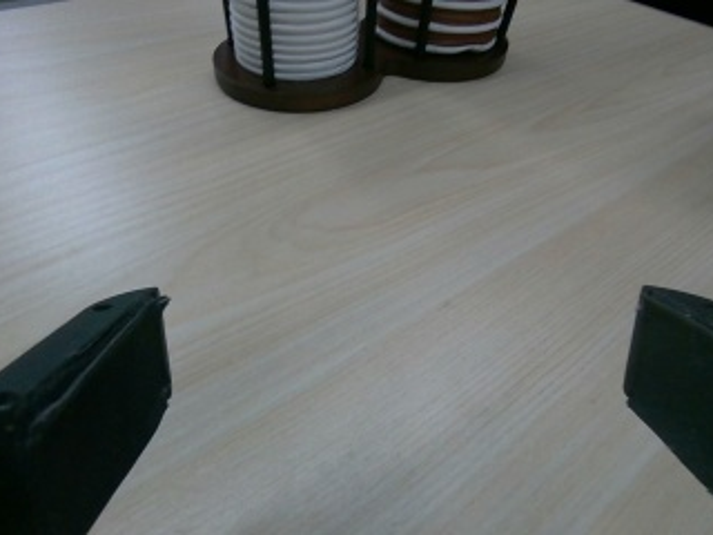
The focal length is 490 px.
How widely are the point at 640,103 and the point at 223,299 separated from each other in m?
0.292

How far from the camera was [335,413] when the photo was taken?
5.86 inches

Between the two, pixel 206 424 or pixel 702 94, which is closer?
pixel 206 424

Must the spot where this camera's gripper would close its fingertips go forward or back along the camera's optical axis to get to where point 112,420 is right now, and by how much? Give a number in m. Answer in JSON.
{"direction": "back", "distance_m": 0.043}

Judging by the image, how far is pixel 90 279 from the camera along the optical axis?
18.1 centimetres

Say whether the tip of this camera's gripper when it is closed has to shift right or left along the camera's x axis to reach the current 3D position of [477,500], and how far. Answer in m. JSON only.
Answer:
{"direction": "right", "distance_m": 0.024}

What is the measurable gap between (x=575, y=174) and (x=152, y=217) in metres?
0.206

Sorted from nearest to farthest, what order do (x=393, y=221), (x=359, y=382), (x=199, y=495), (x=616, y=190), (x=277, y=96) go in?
(x=199, y=495) → (x=359, y=382) → (x=393, y=221) → (x=616, y=190) → (x=277, y=96)

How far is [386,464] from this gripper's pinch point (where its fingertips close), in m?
0.055

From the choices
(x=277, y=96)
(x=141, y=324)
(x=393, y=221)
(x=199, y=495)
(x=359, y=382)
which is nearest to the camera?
(x=141, y=324)

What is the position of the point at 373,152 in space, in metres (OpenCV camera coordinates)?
(0.009, -0.060, 0.252)

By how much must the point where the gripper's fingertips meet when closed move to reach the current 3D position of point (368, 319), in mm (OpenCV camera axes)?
(-6, 11, 61)

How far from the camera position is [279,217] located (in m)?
0.212

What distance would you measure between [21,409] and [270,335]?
11.4cm

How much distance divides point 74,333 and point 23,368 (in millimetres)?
10

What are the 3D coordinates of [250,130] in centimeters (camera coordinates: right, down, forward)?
(-5.7, -7.4, 26.1)

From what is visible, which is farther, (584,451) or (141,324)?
(584,451)

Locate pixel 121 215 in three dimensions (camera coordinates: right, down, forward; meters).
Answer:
(-0.101, -0.023, 0.208)

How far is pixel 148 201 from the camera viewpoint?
0.215 m

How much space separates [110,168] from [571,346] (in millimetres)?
217

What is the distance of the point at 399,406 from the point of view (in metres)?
0.152

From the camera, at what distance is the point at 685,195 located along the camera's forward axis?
24.0 centimetres

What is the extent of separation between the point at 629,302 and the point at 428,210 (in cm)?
9.0

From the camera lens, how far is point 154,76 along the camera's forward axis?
30.0 centimetres

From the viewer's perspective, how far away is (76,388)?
0.063m

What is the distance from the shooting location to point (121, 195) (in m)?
0.217

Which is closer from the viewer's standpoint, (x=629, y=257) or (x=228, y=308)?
(x=228, y=308)
